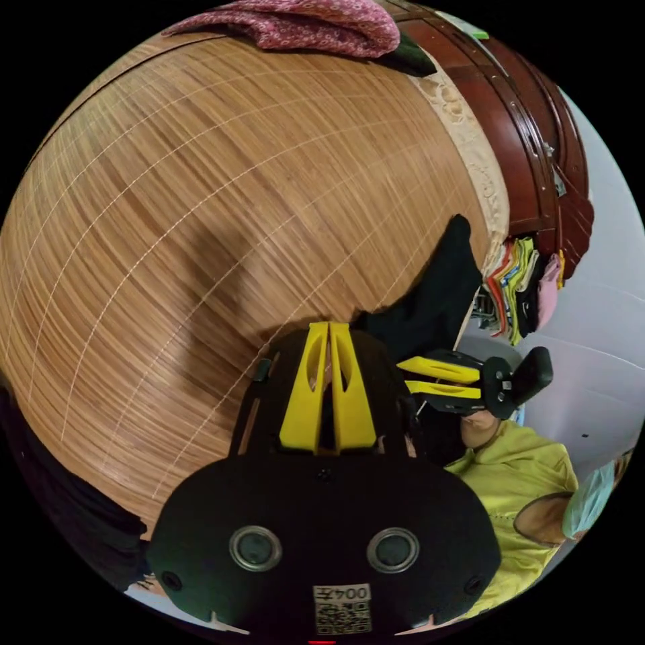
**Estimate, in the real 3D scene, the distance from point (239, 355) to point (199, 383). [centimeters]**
4.3 cm

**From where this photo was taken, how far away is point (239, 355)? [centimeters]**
15.2 cm

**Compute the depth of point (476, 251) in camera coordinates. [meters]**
0.419 m

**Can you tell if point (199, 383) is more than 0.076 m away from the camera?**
yes

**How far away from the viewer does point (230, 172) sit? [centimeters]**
11.4 cm

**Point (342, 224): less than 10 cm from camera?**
no

